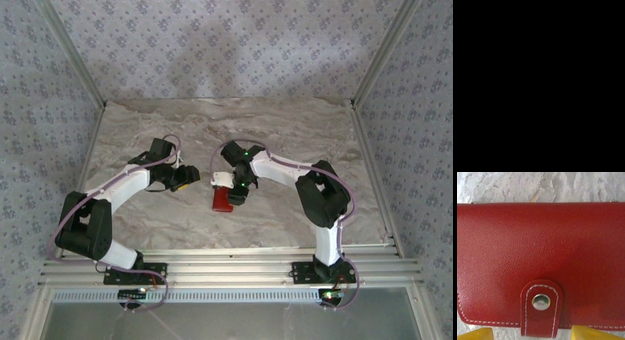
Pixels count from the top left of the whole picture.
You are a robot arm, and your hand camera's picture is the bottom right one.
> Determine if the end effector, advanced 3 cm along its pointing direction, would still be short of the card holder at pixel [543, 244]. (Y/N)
N
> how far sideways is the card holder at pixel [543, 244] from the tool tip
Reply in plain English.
It comes to 0.5 cm right.
